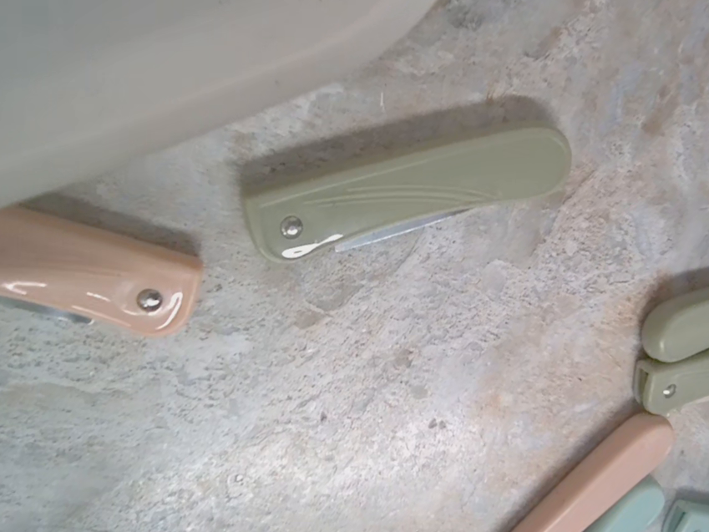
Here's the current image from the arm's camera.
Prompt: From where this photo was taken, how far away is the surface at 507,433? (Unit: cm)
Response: 19.8 cm.

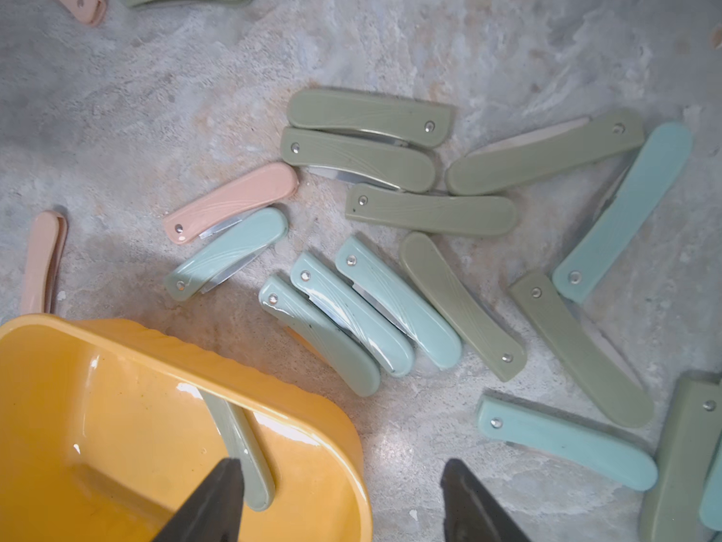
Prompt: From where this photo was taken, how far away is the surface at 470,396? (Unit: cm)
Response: 20.7 cm.

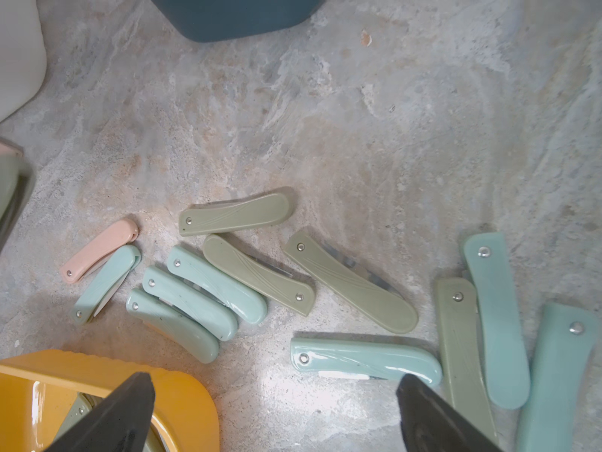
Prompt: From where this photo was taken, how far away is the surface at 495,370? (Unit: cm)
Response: 16.2 cm.

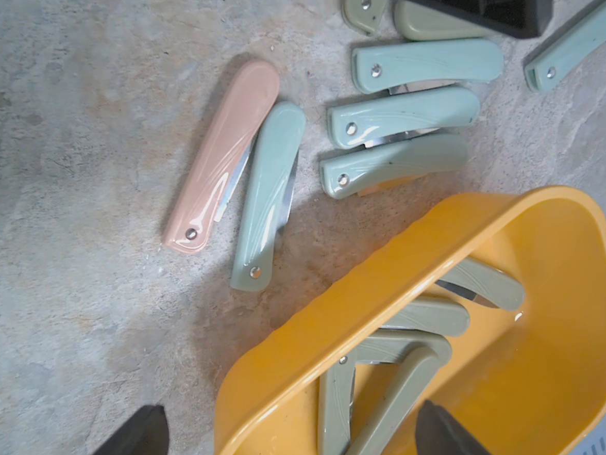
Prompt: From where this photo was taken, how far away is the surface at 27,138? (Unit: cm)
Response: 14.9 cm.

